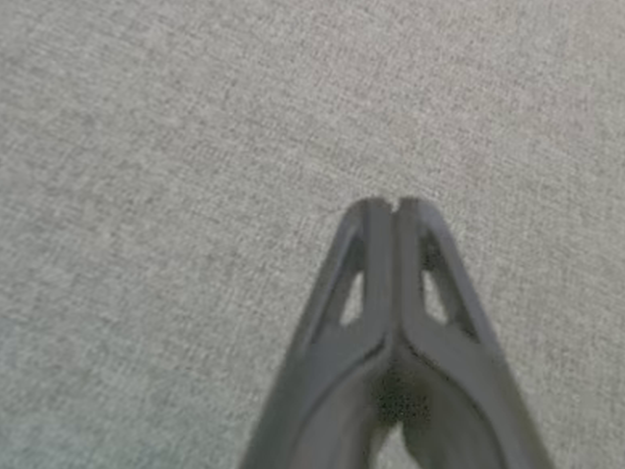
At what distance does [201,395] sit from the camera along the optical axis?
5.86 inches

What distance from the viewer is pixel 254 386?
0.499 ft

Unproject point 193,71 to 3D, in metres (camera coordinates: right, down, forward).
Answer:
(-0.028, -0.039, 0.186)

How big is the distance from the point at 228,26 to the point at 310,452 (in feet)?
0.490

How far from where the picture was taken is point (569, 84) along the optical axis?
0.739 feet

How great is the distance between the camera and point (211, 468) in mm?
144

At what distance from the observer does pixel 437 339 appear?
7.8 cm

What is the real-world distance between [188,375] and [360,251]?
6.8 centimetres

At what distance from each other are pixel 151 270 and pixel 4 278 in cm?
2.6

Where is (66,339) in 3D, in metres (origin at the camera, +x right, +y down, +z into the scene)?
(-0.044, 0.019, 0.148)

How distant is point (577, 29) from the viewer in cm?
24.4

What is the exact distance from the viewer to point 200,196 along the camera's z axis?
169mm

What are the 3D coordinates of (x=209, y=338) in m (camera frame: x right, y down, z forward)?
(-0.019, 0.019, 0.155)

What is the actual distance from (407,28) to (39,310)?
125mm

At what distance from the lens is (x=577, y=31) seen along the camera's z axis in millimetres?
243

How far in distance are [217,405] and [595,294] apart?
0.308 feet

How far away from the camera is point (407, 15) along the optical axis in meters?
0.221

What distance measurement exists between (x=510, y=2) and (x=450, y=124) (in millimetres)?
66
